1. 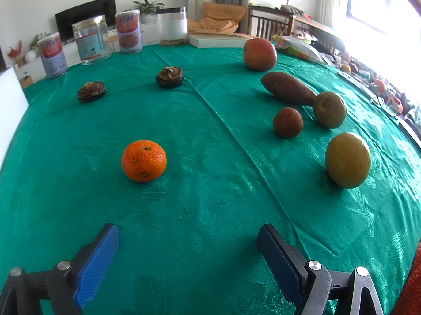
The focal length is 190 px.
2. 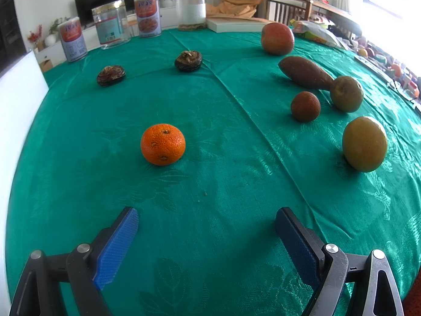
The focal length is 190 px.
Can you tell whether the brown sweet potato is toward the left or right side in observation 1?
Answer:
right
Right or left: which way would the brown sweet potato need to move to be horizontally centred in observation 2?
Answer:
left
